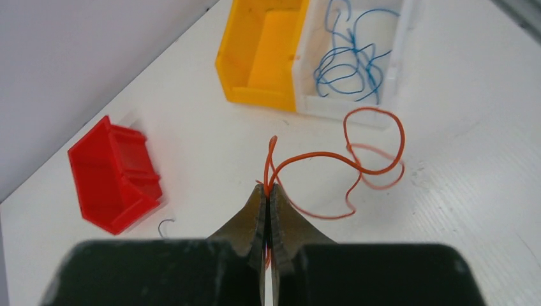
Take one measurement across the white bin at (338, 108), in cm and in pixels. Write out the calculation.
Real size ≈ 12.2 cm
Edge pixels: (298, 44), (401, 65)
Apparent size = √((401 - 298)² + (65 - 44)²) = 105 px
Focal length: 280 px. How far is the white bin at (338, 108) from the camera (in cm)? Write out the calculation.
Distance from the camera = focal length × real size / apparent size = 280 × 12.2 / 105 = 32.5 cm
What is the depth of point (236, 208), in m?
0.434
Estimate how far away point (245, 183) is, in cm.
43.4
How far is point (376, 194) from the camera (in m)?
0.351
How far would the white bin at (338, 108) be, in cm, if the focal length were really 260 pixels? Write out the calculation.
Distance from the camera = focal length × real size / apparent size = 260 × 12.2 / 105 = 30.2 cm
